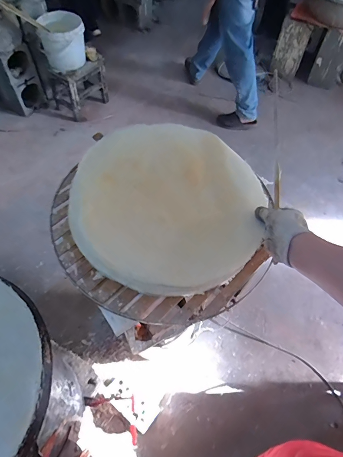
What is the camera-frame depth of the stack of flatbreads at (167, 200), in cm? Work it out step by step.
Edges: (68, 205), (268, 205)
Physical size across the line of sight ≈ 40.1 cm
Size in the image = 268 - 68 = 200 px
Focal length ≈ 330 px
Depth = focal length * physical size / size in the image = 330 * 40.1 / 200 = 66.2 cm
